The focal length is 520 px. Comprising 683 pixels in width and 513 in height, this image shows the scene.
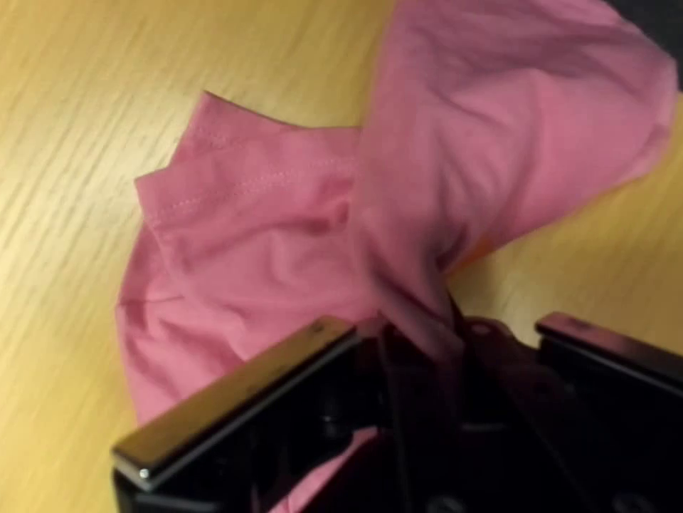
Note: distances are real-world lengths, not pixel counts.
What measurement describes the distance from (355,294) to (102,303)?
0.340ft

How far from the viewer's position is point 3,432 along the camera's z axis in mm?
212

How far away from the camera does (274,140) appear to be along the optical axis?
200 mm

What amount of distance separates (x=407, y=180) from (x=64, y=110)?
0.141 metres

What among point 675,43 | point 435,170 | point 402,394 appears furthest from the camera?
point 675,43

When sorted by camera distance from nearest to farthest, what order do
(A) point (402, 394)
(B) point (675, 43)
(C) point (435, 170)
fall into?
(A) point (402, 394)
(C) point (435, 170)
(B) point (675, 43)

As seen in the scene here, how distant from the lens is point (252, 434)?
98 mm

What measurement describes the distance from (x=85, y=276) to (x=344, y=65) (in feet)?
0.441

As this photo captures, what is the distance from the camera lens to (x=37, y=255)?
8.20 inches

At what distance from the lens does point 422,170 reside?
0.556ft

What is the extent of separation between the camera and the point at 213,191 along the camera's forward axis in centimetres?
19.9

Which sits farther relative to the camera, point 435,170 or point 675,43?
point 675,43

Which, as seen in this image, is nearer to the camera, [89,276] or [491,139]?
[491,139]

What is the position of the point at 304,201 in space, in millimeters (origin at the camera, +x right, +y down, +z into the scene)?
(-14, -21, 201)

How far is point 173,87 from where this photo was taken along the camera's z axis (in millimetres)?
206

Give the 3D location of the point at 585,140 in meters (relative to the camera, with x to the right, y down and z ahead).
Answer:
(0.085, -0.040, 0.185)

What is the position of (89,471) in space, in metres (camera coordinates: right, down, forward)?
(-0.105, 0.089, 0.214)

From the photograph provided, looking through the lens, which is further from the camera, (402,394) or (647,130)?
(647,130)

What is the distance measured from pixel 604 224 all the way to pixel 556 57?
67 mm

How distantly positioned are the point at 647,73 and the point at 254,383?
0.176 metres

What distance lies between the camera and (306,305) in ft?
0.643

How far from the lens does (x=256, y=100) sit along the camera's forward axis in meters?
0.206

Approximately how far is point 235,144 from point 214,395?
0.122m
